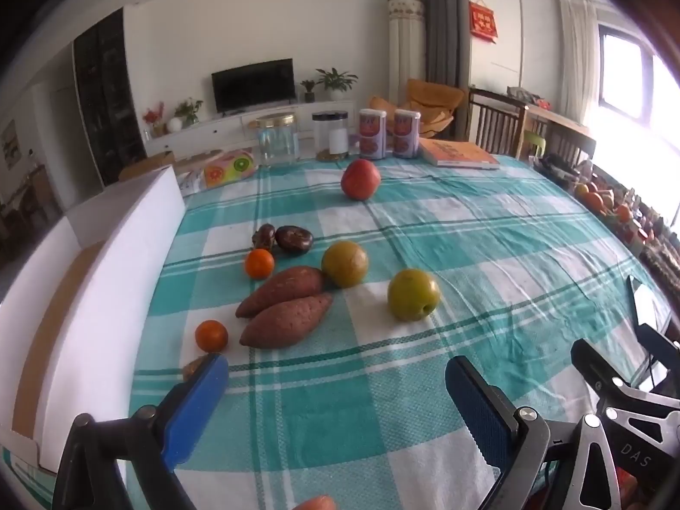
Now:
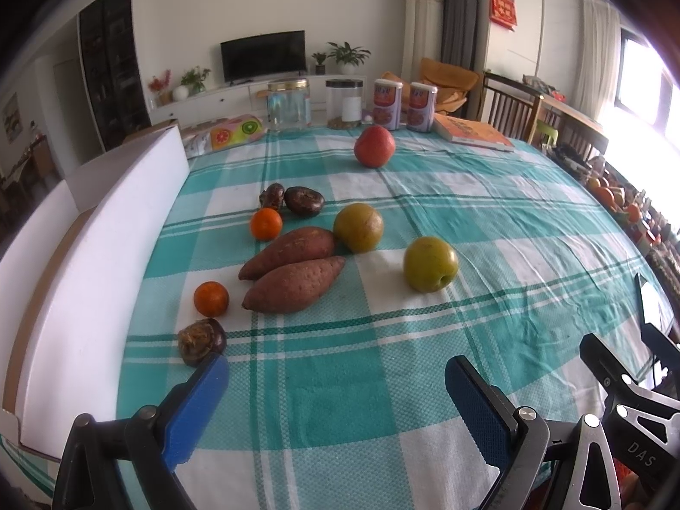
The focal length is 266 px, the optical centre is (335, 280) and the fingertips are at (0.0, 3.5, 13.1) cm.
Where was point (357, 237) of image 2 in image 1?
[343, 273]
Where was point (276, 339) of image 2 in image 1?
[272, 372]
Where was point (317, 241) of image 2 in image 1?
[306, 280]
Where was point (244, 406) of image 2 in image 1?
[245, 432]
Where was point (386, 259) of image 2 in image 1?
[373, 292]
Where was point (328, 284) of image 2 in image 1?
[318, 319]
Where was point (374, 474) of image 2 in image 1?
[366, 491]
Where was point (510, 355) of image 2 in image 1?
[495, 374]
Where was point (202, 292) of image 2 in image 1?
[203, 330]
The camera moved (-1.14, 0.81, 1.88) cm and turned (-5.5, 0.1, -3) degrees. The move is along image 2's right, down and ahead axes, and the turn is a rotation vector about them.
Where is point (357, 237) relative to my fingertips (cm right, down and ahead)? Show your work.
Match in image 1: (343, 273)
Lens distortion: small
Corrected for the turn = (343, 273) rotated by (5.5, -0.1, 3) degrees = (344, 248)
Disparity in x = 344 - 357 = -13 px
Pixels from centre = 344 - 335 = 9 px
Depth = (focal length * move right - pixels from centre * move ahead) / disparity = (266 * (-1.14) - 9 * 1.88) / (-13) = (-303.24 - 16.92) / (-13) = -320.16 / (-13) = 24.6 cm
Right of the camera = (x - centre x) * depth / focal length = (357 - 335) * 24.6 / 266 = 2.0 cm
Down from the camera = (y - centre y) * depth / focal length = (237 - 280) * 24.6 / 266 = -4.0 cm
From the fingertips = (right, down, depth) - fingertips = (2.0, -4.0, 24.6) - (0.0, 3.5, 13.1) = (2.0, -7.5, 11.5) cm
Is that point where the fingertips would close? no
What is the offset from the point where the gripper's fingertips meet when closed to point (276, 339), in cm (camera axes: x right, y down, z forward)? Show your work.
Match in image 1: (272, 372)
Lens distortion: small
Corrected for the turn = (272, 372) rotated by (5.5, -0.1, 3) degrees = (269, 341)
Disparity in x = 269 - 276 = -7 px, too small to triangulate
Depth by eye: about 20.7 cm
Right of the camera: about -4.7 cm
Down from the camera: about 4.8 cm
From the fingertips = (right, down, depth) - fingertips = (-4.7, 4.8, 20.7) - (0.0, 3.5, 13.1) = (-4.7, 1.3, 7.6) cm
Is that point where the fingertips would close? no
